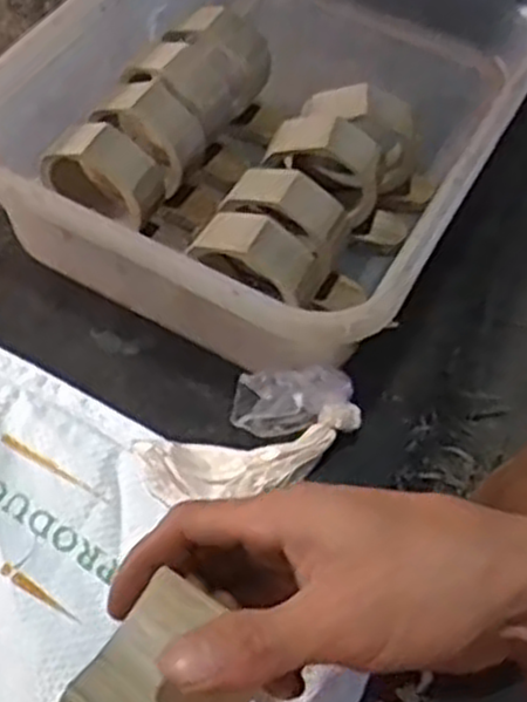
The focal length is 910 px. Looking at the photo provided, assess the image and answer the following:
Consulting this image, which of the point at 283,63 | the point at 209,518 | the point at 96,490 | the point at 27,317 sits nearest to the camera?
the point at 209,518

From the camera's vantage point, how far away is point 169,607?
32.8cm

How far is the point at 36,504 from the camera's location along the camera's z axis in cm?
42.3

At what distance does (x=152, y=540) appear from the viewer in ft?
1.16

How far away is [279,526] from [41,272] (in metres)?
0.24

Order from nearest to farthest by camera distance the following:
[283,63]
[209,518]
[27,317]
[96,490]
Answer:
[209,518] < [96,490] < [27,317] < [283,63]

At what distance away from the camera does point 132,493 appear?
43.6 cm

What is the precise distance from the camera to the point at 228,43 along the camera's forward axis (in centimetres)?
52.6

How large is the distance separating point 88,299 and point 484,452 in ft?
2.31

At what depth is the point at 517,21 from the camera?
61.3 centimetres

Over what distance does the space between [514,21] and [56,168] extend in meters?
0.34

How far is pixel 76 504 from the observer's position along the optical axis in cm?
42.8

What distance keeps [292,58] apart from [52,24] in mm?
182

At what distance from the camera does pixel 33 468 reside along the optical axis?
1.415ft

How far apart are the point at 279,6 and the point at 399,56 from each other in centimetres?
9.6

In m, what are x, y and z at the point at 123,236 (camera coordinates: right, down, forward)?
(-0.065, -0.054, 0.416)

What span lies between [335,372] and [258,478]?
67mm

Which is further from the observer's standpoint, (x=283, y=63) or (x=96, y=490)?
(x=283, y=63)

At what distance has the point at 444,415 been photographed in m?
1.08

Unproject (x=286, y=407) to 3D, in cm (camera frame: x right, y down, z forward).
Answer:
(1.0, 2.6, 43.7)

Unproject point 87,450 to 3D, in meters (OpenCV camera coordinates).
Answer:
(-0.086, 0.048, 0.441)

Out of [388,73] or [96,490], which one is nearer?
[96,490]

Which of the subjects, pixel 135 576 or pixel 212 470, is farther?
pixel 212 470
